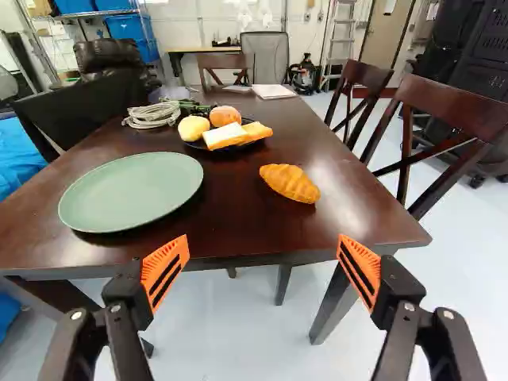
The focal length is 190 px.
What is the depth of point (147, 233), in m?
0.302
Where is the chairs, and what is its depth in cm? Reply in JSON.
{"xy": [453, 108], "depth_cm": 48.9}
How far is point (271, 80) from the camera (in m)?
1.808
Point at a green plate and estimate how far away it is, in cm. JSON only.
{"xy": [131, 190], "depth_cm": 37.3}
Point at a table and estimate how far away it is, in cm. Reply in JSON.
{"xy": [245, 226], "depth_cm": 31.4}
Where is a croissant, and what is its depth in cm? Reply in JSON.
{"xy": [291, 183], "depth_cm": 35.1}
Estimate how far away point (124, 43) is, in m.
2.238
